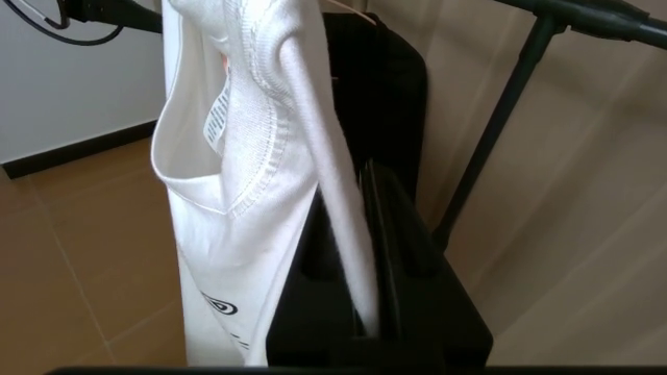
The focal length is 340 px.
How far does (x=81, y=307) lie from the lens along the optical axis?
1.155 metres

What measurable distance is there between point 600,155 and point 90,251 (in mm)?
1648

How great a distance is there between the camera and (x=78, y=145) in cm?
166.3

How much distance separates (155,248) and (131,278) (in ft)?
0.505

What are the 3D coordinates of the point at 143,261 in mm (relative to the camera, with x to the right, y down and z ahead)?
(-764, 297, 1331)

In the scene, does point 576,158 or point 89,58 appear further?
point 89,58

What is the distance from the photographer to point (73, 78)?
59.12 inches

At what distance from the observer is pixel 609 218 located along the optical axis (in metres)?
0.579

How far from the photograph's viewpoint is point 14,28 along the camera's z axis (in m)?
1.291

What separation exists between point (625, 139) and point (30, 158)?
2.170 m

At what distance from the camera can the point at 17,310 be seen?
3.646 feet

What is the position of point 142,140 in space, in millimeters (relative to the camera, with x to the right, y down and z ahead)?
(-1058, -268, 1837)

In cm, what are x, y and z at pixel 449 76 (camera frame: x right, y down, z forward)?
(24.9, -23.8, 71.0)

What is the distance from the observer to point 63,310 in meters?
1.138

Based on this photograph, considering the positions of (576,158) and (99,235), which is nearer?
(576,158)

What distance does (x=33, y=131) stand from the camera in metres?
1.534

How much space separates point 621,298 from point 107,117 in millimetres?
2068

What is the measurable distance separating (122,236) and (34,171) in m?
0.649

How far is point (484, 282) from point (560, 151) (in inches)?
16.06

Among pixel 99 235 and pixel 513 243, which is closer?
pixel 513 243

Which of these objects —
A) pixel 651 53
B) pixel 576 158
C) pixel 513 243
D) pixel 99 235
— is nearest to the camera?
pixel 651 53

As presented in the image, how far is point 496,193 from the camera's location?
2.348 ft

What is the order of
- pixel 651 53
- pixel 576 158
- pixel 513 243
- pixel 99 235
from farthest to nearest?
pixel 99 235 > pixel 513 243 > pixel 576 158 > pixel 651 53
